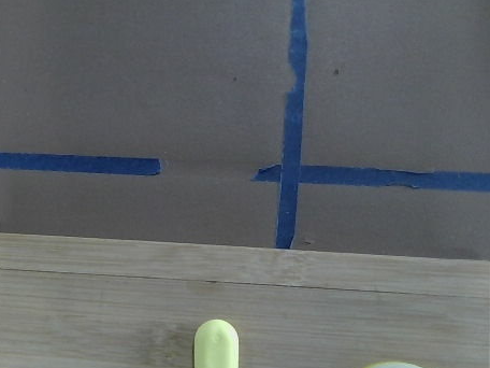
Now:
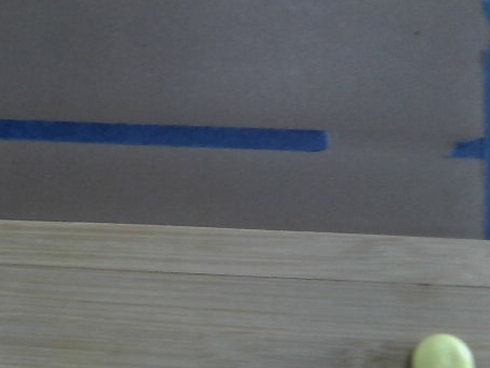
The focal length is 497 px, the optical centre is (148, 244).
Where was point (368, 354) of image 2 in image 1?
[167, 334]
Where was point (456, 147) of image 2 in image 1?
[258, 172]
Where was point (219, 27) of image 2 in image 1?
[81, 76]
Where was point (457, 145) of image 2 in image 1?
[259, 171]
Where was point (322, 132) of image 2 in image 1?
[157, 160]
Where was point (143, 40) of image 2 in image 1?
[23, 86]
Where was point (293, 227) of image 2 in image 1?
[130, 235]
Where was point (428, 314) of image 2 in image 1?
[214, 305]
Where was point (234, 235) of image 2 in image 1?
[75, 241]
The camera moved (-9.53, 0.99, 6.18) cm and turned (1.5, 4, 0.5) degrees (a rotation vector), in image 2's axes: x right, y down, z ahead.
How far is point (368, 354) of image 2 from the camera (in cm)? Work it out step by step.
Same point in image 1: (167, 334)
Lens distortion: small
With the camera's turn undone = (167, 334) rotated by (-1.5, -4, -0.5) degrees = (133, 347)
Disparity in x = 133 - 368 = -235 px
Pixels from centre = 133 - 148 = -15 px
Depth = (focal length × move right - pixels from centre × move ahead) / disparity = (497 × (-9.53) - (-15) × 6.18) / (-235) = (-4736.41 - (-92.7)) / (-235) = -4643.71 / (-235) = 19.8 cm
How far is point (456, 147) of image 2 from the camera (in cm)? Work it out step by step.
Same point in image 1: (258, 172)
Lens distortion: small
With the camera's turn undone = (258, 172) rotated by (-1.5, -4, -0.5) degrees = (221, 185)
Disparity in x = 221 - 456 = -235 px
Pixels from centre = 221 - 148 = 73 px
Depth = (focal length × move right - pixels from centre × move ahead) / disparity = (497 × (-9.53) - 73 × 6.18) / (-235) = (-4736.41 - 451.14) / (-235) = -5187.55 / (-235) = 22.1 cm
